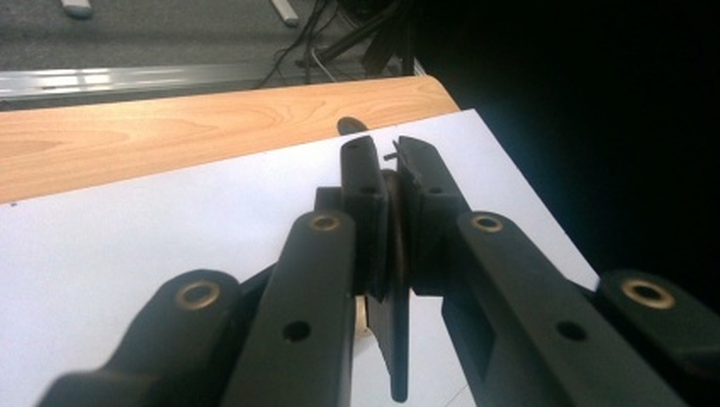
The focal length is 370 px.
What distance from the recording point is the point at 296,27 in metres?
1.601

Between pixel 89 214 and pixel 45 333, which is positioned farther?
pixel 89 214

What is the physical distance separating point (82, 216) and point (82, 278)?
50 mm

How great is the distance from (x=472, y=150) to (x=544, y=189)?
777 mm

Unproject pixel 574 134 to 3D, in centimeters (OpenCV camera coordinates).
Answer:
(65.8, -21.2, 112.3)

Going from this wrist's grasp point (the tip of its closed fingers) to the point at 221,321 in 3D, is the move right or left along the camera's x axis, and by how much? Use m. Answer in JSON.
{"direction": "left", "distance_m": 0.026}

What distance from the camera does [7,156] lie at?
290 millimetres

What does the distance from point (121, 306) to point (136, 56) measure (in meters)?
1.164

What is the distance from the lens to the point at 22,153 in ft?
0.972

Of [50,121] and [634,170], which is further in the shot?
[634,170]

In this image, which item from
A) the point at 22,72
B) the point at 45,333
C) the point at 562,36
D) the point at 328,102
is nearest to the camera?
the point at 45,333

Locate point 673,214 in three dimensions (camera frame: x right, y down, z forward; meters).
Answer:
(0.858, 0.030, 1.001)

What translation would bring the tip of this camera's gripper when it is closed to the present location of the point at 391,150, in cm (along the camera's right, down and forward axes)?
(3.6, -6.5, 36.9)

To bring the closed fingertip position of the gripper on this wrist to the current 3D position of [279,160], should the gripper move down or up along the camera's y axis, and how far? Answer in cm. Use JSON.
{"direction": "up", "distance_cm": 4.1}

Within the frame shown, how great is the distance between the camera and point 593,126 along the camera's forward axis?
1084 millimetres

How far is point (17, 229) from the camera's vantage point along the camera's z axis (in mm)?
253

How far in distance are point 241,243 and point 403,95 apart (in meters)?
0.378

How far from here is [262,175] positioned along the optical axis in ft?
1.205

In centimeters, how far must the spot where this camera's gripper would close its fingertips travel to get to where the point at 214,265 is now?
23.8

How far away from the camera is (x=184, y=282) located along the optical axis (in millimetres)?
64

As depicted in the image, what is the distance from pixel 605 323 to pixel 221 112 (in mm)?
419

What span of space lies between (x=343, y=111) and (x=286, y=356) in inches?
18.77

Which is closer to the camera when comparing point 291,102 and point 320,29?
point 291,102

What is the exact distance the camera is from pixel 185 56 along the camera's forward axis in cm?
123.8

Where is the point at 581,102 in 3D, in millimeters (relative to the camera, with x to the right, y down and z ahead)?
(663, -303, 1096)

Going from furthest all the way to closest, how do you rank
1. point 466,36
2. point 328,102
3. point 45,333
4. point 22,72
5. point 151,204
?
1. point 466,36
2. point 22,72
3. point 328,102
4. point 151,204
5. point 45,333

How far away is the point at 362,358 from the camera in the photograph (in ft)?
1.052
